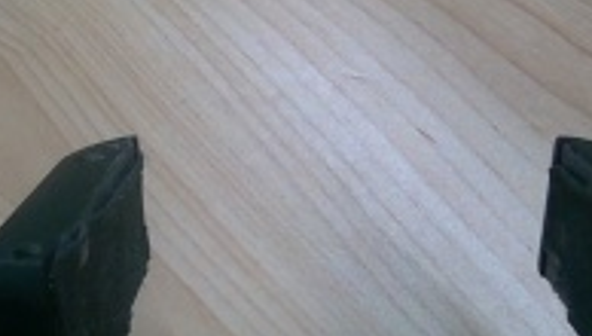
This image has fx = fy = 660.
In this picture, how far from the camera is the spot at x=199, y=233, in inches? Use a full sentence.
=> The z-distance from the camera to the spot at x=199, y=233 is 6.5 in.
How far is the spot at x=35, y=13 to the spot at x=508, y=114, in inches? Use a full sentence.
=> A straight line from the spot at x=35, y=13 to the spot at x=508, y=114 would be 5.7 in long.
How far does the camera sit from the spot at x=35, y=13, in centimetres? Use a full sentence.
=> In camera coordinates, the spot at x=35, y=13 has a depth of 20.5 cm.
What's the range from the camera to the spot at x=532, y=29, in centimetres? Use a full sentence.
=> From where the picture was taken, the spot at x=532, y=29 is about 17.5 cm away.
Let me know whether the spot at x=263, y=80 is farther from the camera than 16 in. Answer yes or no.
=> no
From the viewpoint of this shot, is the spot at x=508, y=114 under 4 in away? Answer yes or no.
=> no
